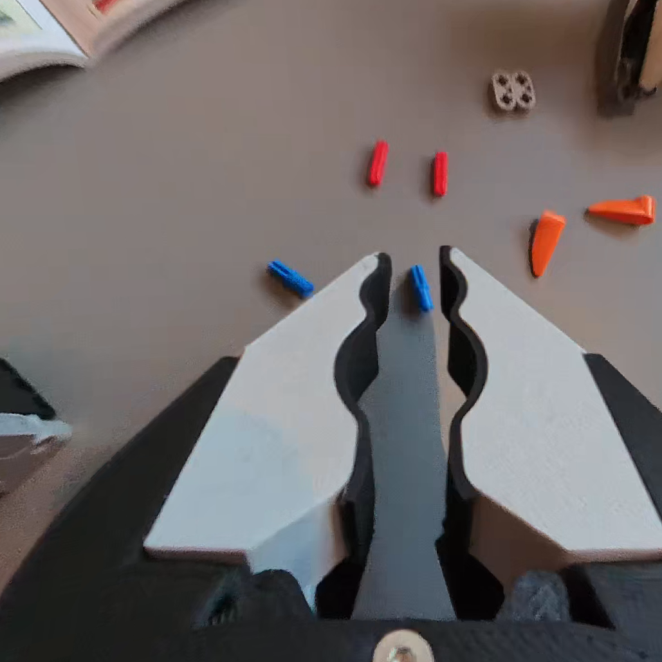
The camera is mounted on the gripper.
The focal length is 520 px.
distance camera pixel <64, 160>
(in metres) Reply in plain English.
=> I'd say 0.187 m.
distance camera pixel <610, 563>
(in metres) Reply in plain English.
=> I'd say 0.059 m.
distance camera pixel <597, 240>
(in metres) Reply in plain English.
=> I'd say 0.171 m.
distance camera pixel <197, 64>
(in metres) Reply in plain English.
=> I'd say 0.192 m.
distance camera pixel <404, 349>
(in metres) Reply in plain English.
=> I'd say 0.168 m.
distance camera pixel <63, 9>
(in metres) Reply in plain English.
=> I'd say 0.194 m.
